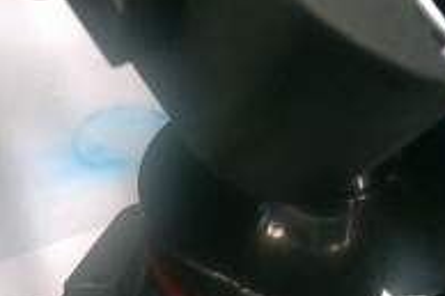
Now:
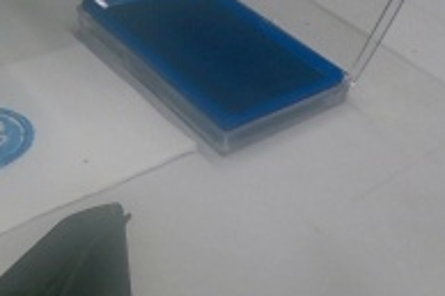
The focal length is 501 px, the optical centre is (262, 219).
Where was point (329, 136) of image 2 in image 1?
out of view
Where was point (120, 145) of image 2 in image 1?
out of view
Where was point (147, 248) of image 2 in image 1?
out of view
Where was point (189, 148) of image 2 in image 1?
out of view
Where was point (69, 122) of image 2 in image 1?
hidden
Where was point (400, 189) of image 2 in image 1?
out of view
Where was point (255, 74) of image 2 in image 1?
out of view
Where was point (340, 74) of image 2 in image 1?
out of view
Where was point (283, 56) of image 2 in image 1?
out of view
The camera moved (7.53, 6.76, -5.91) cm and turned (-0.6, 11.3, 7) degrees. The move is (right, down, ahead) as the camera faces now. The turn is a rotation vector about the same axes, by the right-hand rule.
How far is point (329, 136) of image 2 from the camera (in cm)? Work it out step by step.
Same point in image 1: out of view, so can't triangulate
Depth ≈ 25.3 cm
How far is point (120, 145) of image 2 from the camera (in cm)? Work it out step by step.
Same point in image 1: out of view, so can't triangulate
Depth ≈ 22.7 cm
